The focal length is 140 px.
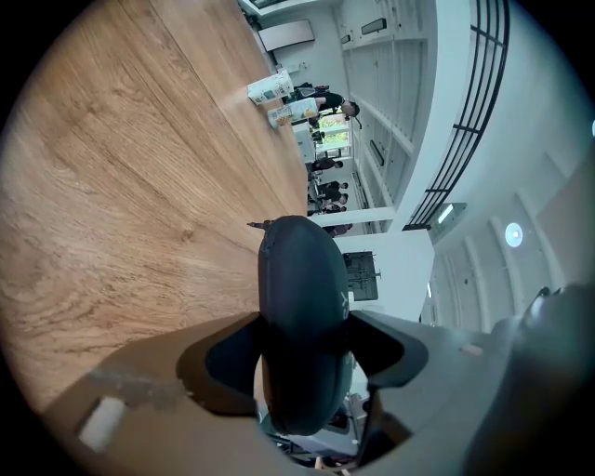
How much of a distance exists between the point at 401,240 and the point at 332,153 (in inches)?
136.54

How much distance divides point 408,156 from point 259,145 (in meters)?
3.06

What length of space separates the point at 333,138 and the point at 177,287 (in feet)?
17.91

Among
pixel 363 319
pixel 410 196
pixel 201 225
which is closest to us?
pixel 363 319

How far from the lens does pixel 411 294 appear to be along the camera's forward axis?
2.69 meters

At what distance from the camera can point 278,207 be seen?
361 millimetres

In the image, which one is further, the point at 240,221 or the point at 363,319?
the point at 240,221

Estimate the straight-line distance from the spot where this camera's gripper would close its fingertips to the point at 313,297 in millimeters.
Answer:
24

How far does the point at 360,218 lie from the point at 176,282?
3460 millimetres

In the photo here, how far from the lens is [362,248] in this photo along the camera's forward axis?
11.056ft

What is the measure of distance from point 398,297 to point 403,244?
4.411 ft

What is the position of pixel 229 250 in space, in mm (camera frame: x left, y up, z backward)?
(102, -13, -185)

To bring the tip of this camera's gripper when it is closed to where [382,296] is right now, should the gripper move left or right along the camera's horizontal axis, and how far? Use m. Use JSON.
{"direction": "right", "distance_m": 1.838}

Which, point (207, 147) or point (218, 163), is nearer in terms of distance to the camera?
point (207, 147)

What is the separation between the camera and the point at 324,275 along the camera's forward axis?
0.314ft

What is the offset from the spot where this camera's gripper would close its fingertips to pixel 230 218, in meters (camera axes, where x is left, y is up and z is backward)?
(0.112, 0.087, -0.082)

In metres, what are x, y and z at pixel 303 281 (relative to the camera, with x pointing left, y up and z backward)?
(-0.001, -0.027, -0.093)

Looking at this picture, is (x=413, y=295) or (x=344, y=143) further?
(x=344, y=143)

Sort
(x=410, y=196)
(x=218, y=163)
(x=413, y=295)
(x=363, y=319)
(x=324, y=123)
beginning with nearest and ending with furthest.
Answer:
1. (x=363, y=319)
2. (x=218, y=163)
3. (x=410, y=196)
4. (x=413, y=295)
5. (x=324, y=123)

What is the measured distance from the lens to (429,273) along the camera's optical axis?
275.0cm

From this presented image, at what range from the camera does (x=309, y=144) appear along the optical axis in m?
2.95

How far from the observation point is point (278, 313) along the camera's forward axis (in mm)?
91

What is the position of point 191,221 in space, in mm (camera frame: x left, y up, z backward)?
(120, 22, -130)

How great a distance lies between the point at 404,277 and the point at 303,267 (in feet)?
12.46

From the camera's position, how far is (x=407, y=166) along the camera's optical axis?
2156 mm

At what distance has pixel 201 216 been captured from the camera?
0.14 metres

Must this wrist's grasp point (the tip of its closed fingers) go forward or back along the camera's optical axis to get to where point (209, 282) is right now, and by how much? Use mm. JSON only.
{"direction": "forward", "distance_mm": 37}
